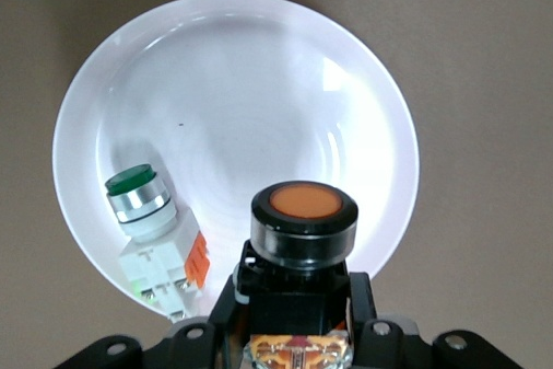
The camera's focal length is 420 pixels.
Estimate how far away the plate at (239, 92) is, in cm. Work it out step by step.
True size ≈ 17.9 cm
Edge pixels: (55, 189), (407, 107)
Size in pixels = sqrt((407 - 55)^2 + (189 - 107)^2) = 361 px
Distance = focal length * true size / size in pixels = 420 * 17.9 / 361 = 20.8 cm
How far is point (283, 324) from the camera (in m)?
0.134
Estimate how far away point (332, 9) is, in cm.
21.3
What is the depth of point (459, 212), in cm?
25.5
